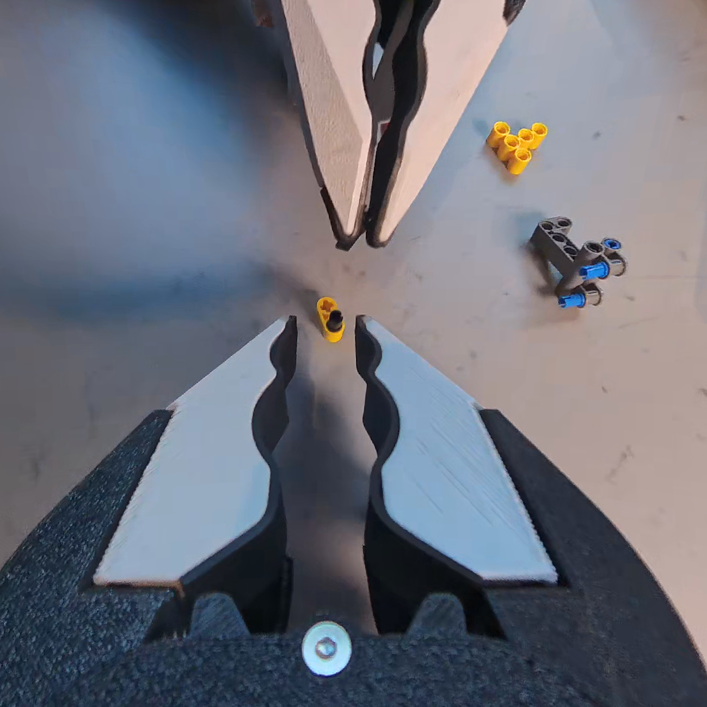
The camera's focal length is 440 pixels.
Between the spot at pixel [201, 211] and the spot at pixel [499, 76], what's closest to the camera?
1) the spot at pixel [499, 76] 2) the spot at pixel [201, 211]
2
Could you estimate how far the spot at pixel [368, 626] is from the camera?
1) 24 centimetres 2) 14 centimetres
2
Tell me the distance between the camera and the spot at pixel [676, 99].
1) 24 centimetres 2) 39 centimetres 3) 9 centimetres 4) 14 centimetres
1
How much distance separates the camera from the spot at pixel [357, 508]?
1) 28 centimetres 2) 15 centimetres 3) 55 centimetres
2
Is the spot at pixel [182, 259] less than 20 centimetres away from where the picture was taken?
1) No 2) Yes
2
